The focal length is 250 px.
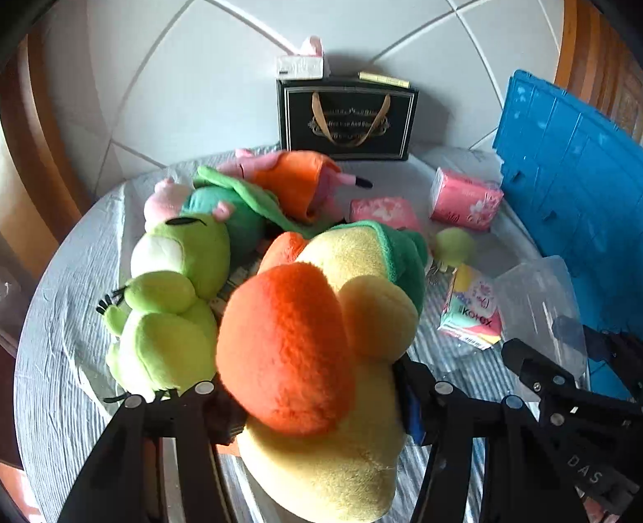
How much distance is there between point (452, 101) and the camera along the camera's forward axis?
0.540 meters

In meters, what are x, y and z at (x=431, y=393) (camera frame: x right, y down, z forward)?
(0.038, 0.045, 0.073)

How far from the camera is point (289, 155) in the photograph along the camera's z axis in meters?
0.328

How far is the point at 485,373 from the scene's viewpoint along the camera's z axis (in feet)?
0.757

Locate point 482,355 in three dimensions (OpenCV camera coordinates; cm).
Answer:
(19.5, 11.1, 24.6)

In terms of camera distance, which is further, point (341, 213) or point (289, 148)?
point (289, 148)

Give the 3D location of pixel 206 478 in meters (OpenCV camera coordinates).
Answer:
(-0.027, 0.050, 0.038)

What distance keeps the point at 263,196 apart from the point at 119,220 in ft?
1.226

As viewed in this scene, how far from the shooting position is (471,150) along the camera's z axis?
651 millimetres

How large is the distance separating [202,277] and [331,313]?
18.6 centimetres

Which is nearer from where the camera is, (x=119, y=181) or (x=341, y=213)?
(x=341, y=213)

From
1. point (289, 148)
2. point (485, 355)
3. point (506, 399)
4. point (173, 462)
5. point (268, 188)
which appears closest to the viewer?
point (506, 399)

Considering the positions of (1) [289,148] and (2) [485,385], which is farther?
(1) [289,148]

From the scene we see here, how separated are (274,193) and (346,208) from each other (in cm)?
13.7

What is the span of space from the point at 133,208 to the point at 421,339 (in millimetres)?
570

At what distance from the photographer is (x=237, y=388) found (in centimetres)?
7.0

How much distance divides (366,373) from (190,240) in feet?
0.649

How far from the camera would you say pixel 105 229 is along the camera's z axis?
38.4 centimetres

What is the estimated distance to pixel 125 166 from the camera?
0.500m

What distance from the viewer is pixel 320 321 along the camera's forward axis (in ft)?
0.221

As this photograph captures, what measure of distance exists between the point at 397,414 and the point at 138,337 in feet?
0.551

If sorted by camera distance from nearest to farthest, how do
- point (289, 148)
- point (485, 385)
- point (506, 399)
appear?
1. point (506, 399)
2. point (485, 385)
3. point (289, 148)

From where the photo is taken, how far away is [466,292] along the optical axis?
0.251 meters
